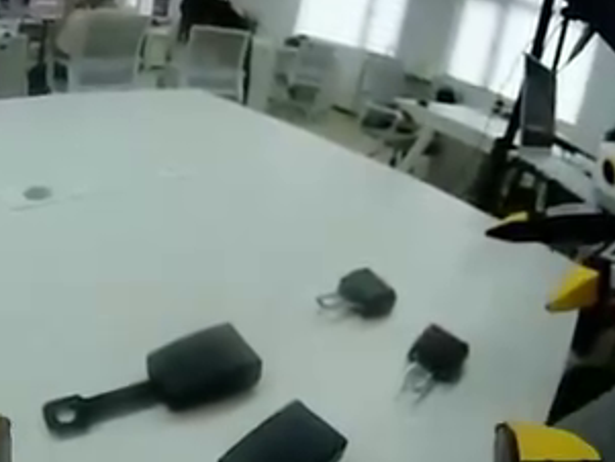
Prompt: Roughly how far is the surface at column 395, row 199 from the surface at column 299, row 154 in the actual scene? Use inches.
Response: 9.3 inches.

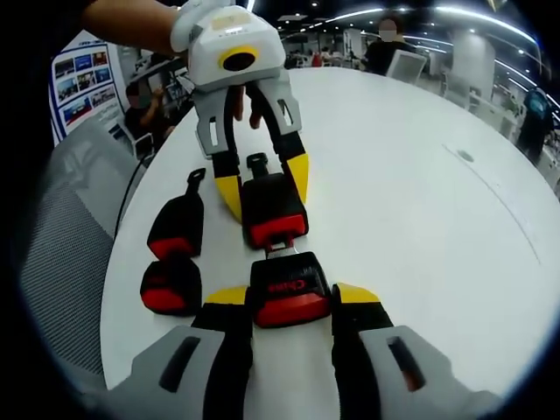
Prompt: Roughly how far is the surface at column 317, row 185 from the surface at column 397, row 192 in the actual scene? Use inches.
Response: 3.7 inches.

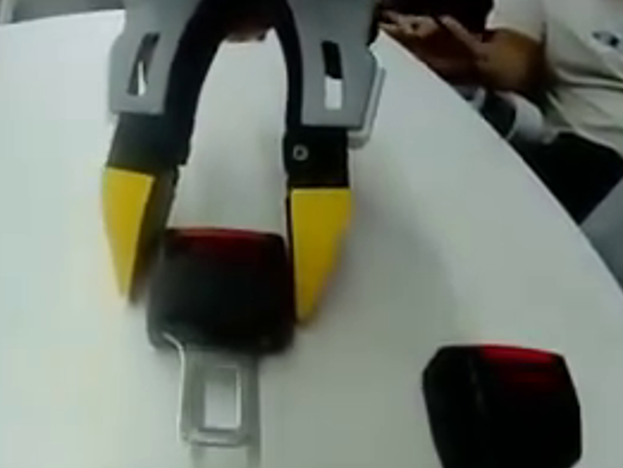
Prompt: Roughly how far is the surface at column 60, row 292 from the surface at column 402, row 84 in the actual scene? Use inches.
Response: 14.6 inches.

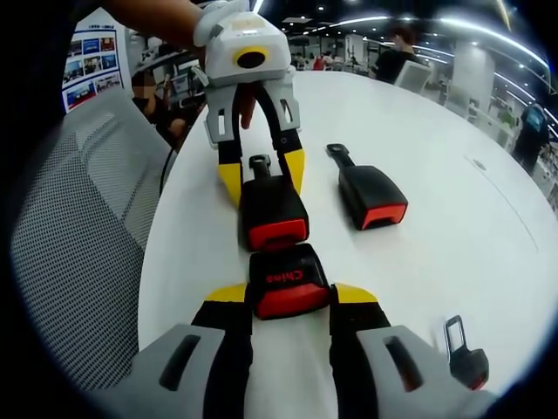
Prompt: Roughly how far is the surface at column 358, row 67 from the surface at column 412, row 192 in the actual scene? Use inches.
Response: 230.5 inches.

